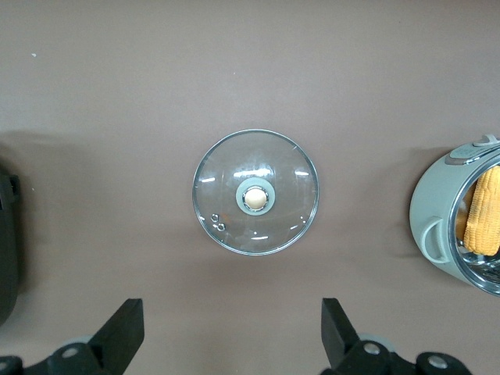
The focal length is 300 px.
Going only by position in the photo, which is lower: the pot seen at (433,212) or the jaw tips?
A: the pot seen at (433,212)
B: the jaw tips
B
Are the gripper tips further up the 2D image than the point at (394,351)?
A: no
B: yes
B
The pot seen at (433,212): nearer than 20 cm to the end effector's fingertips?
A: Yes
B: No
B
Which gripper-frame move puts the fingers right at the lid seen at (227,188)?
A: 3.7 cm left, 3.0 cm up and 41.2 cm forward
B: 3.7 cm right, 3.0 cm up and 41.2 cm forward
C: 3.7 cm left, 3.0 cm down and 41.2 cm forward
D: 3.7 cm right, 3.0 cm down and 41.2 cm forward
A
